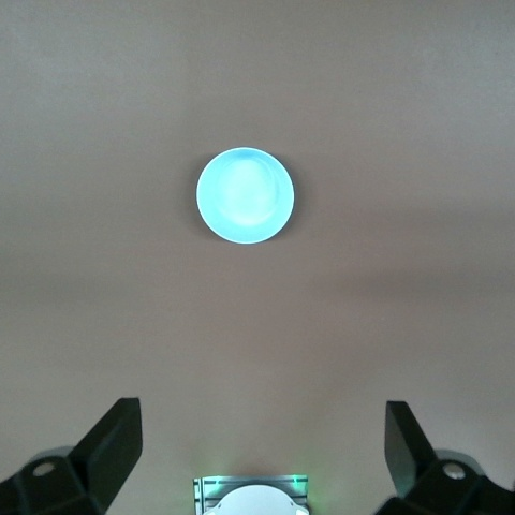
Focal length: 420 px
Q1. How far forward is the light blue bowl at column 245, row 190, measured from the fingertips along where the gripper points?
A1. 0.406 m

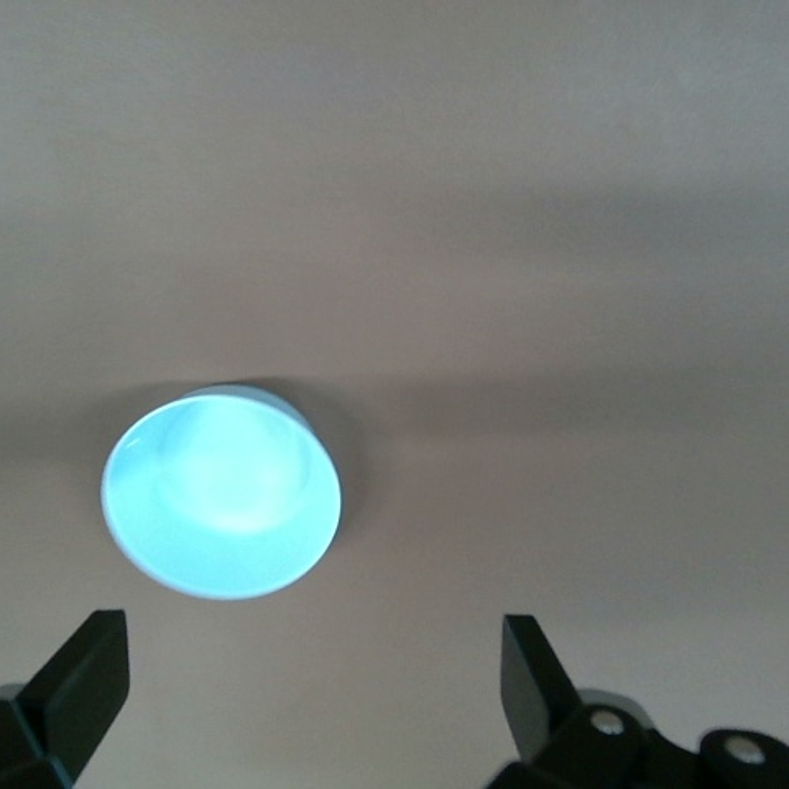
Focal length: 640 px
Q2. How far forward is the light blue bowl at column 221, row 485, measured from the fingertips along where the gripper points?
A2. 0.207 m

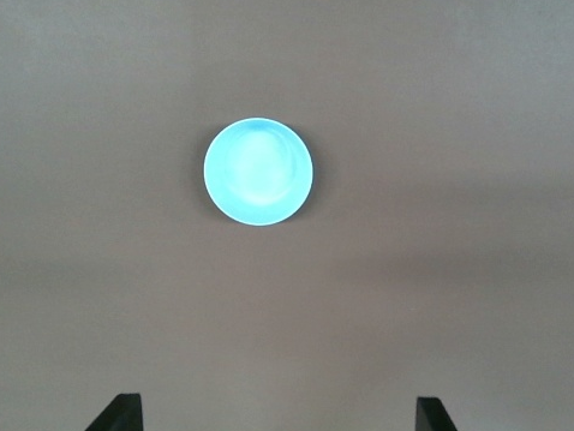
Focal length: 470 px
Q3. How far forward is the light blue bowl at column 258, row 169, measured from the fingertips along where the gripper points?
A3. 0.406 m

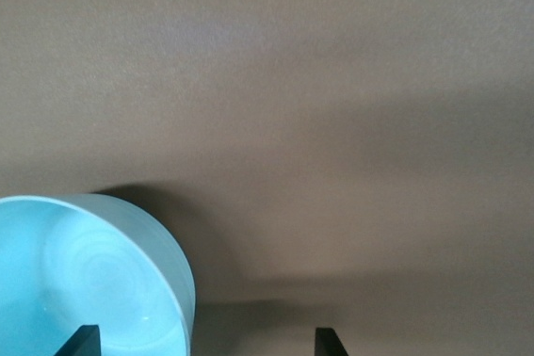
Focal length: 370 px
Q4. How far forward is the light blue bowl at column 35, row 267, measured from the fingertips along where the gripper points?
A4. 0.041 m

